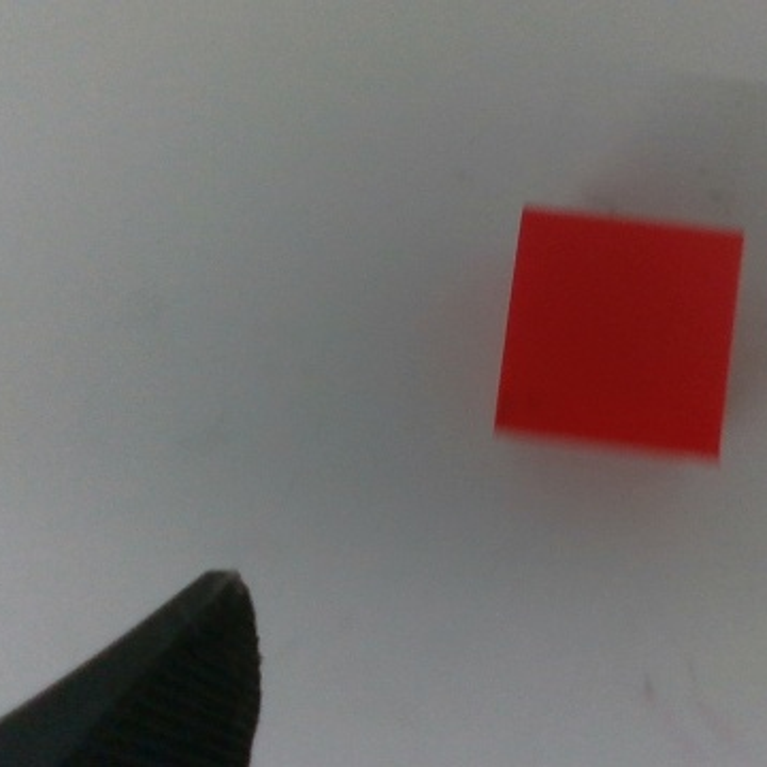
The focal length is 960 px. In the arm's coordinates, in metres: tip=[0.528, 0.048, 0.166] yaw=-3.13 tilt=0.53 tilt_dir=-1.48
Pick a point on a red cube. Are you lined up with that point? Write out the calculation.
Red cube: at (627, 284)
Spot straight below the gripper: (543, 603)
Gap right in the image ≈ 0.019 m
Gap up in the image ≈ 0.070 m
Image right, in the arm's axes = (cos(yaw), sin(yaw)) = (cos(-3.13), sin(-3.13)) = (-1.000, -0.012)
Image up, in the arm's axes = (-sin(yaw), cos(yaw)) = (0.012, -1.000)
Move = gap right · image right + gap up · image up = 0.019 · (-1.000, -0.012) + 0.070 · (0.012, -1.000) = (-0.018, -0.070) m
Target = tip + move = (0.528, 0.048) + (-0.018, -0.070) = (0.510, -0.022) m
Length of the move = √((-0.018)² + (-0.070)²) = 0.072 m
Lined up (within 0.02 m)? 0.072 ≥ 0.02, so no
